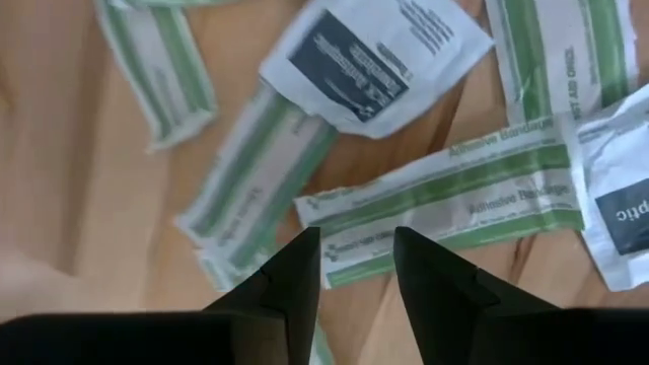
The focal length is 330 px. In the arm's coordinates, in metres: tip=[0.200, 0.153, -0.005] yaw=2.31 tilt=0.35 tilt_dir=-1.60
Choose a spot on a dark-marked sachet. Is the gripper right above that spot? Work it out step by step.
Dark-marked sachet: at (375, 62)
Going straight down, the gripper lands at: (367, 232)
Gap right in the picture ≈ 0.002 m
Gap up in the picture ≈ 0.057 m
Picture right, in the arm's axes = (cos(yaw), sin(yaw)) = (cos(2.31), sin(2.31)) = (-0.674, 0.739)
Picture up, in the arm's axes = (-sin(yaw), cos(yaw)) = (-0.739, -0.674)
Move = gap right · picture right + gap up · picture up = 0.002 · (-0.674, 0.739) + 0.057 · (-0.739, -0.674) = (-0.043, -0.037) m
New position = tip + move = (0.200, 0.153) + (-0.043, -0.037) = (0.157, 0.116) m
Length of the move = √((-0.043)² + (-0.037)²) = 0.057 m
Lined up (within 0.02 m)? 0.057 ≥ 0.02, so no
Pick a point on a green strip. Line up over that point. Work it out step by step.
Green strip: at (445, 207)
Going straight down, the gripper lands at: (367, 232)
Gap right in the picture ≈ 0.026 m
Gap up in the picture ≈ 0.010 m
Picture right, in the arm's axes = (cos(yaw), sin(yaw)) = (cos(2.31), sin(2.31)) = (-0.674, 0.739)
Picture up, in the arm's axes = (-sin(yaw), cos(yaw)) = (-0.739, -0.674)
Move = gap right · picture right + gap up · picture up = 0.026 · (-0.674, 0.739) + 0.010 · (-0.739, -0.674) = (-0.025, 0.012) m
New position = tip + move = (0.200, 0.153) + (-0.025, 0.012) = (0.175, 0.165) m
Length of the move = √((-0.025)² + 0.012²) = 0.028 m
Lined up before the move (within 0.02 m)? 0.028 ≥ 0.02, so no
